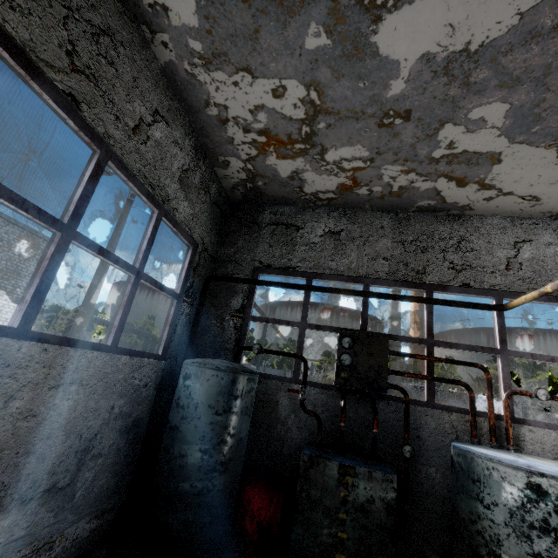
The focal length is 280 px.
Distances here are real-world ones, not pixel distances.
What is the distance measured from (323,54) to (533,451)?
715cm

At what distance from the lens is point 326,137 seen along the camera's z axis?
16.8ft

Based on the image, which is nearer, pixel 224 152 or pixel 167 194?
pixel 167 194

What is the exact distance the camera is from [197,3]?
3523 millimetres

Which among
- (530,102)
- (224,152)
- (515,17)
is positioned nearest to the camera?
(515,17)

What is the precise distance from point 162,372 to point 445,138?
21.4ft

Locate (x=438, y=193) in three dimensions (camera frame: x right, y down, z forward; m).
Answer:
(3.42, -1.83, 6.00)

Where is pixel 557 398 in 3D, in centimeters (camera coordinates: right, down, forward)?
(477, 205, 478)

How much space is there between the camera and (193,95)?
15.6 ft

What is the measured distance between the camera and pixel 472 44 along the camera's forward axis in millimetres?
3451

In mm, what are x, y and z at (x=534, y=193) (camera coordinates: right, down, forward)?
(5059, -1704, 5535)

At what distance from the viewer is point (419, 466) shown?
4.94m

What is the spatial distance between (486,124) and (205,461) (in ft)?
22.3

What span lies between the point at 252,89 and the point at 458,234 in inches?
207

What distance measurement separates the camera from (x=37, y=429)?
303 centimetres

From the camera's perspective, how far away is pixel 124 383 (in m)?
4.27

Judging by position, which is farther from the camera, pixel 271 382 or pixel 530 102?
pixel 271 382

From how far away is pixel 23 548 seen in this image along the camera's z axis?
3027 millimetres

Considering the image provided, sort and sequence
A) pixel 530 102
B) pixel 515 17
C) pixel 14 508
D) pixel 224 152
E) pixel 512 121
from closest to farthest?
pixel 14 508 < pixel 515 17 < pixel 530 102 < pixel 512 121 < pixel 224 152

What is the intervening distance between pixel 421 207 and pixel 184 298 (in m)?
5.71

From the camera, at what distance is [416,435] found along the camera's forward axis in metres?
5.11

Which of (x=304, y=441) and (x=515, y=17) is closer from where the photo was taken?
(x=515, y=17)

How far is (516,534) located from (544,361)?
3345mm
